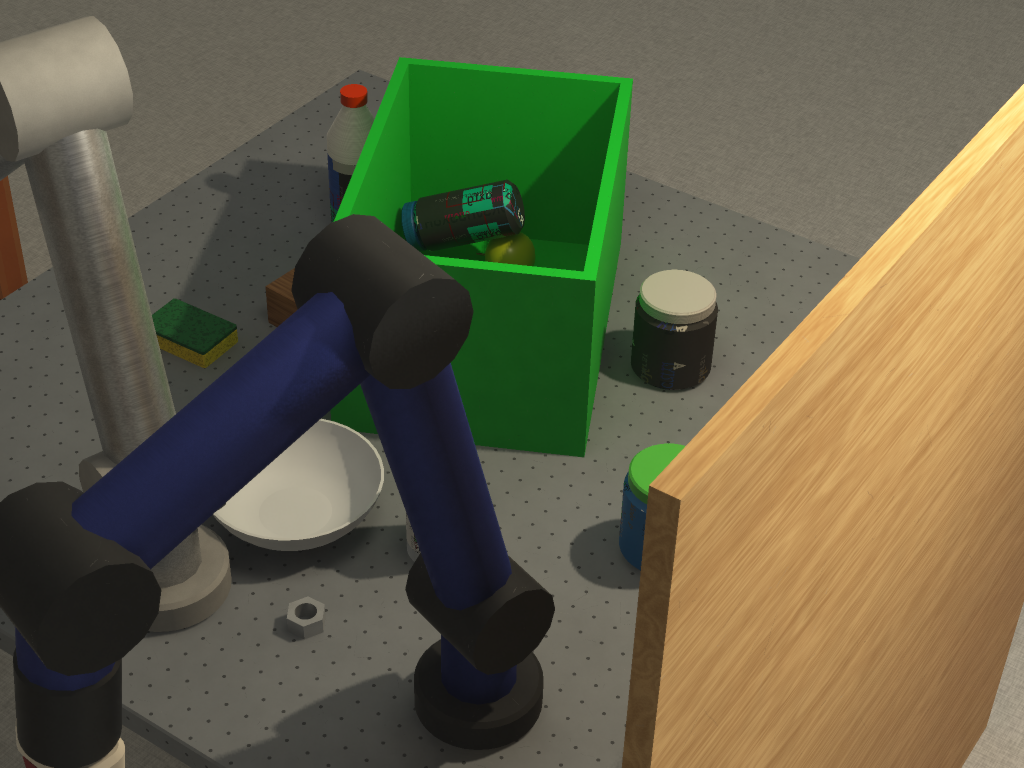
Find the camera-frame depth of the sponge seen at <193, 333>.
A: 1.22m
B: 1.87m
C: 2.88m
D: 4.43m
B
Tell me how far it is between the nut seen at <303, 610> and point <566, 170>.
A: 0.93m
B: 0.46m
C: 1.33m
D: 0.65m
D
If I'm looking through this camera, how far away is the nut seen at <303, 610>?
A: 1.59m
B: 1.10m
A
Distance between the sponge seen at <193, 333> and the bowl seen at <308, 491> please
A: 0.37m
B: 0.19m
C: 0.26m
C
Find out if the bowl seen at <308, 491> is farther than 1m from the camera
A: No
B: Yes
B
